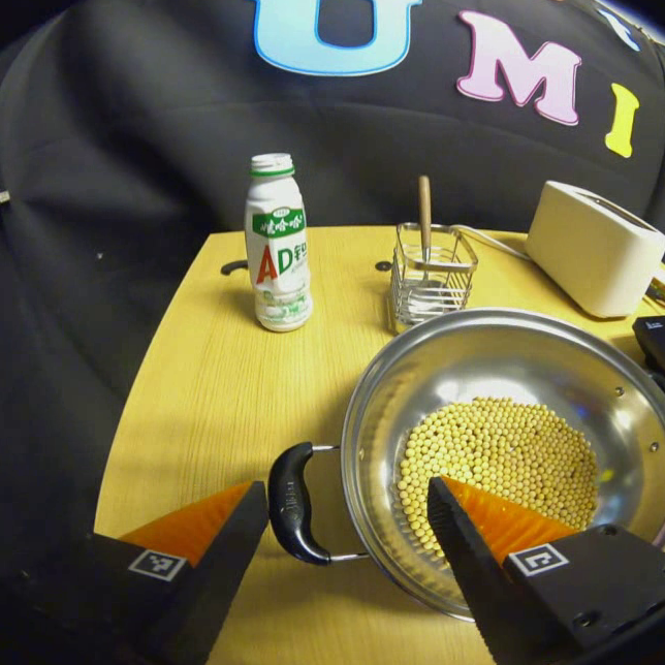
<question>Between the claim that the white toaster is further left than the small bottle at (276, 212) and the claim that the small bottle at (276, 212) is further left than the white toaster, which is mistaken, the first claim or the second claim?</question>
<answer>The first claim.</answer>
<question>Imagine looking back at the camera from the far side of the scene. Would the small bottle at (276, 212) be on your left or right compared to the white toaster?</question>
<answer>Right.</answer>
